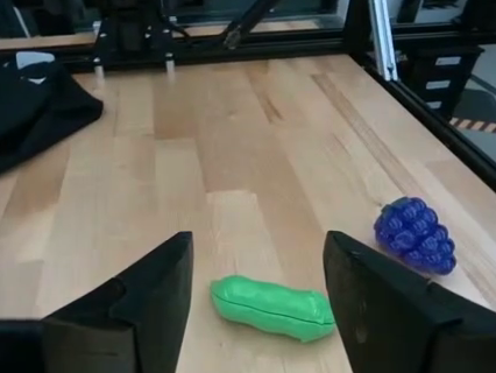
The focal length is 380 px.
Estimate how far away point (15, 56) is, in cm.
57.5
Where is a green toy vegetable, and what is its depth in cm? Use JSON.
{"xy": [284, 311], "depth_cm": 24.3}
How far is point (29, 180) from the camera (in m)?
0.38
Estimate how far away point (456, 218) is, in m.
0.34
